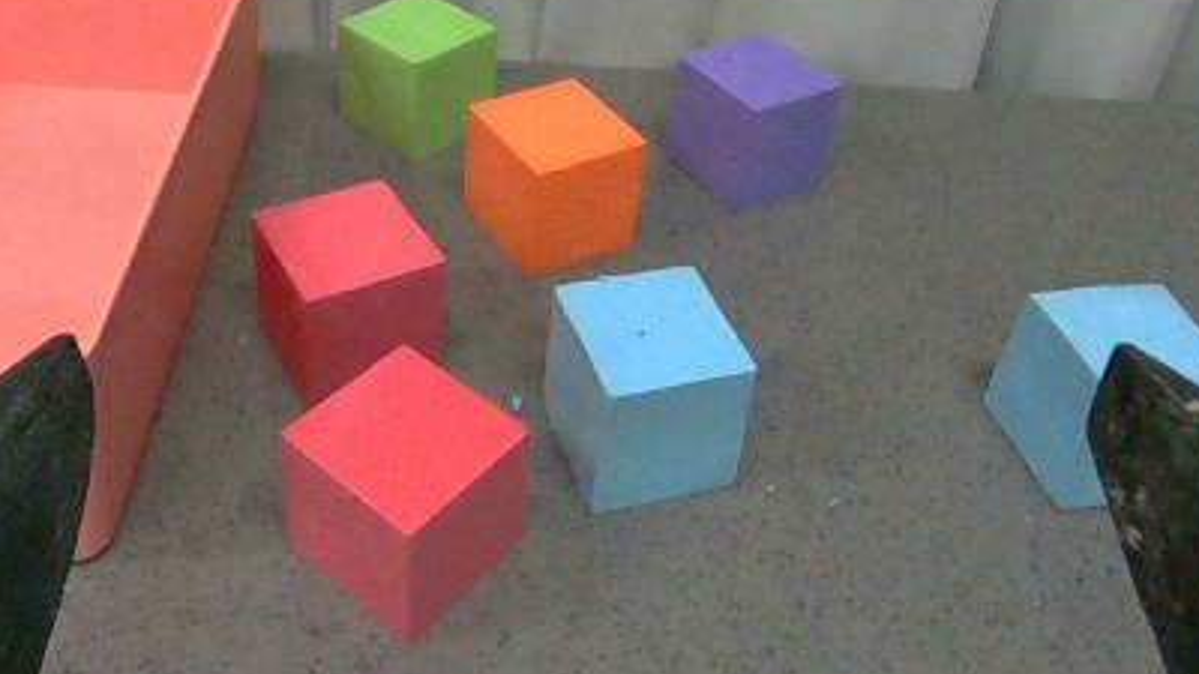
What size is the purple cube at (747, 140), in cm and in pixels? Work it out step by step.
Actual span ≈ 9.2 cm
Endpoints: (734, 208), (768, 38)
Span in the image = sqrt((768 - 734)^2 + (208 - 38)^2) = 173 px
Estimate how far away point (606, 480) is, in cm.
43.1
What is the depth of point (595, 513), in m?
0.439
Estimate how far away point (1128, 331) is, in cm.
45.2
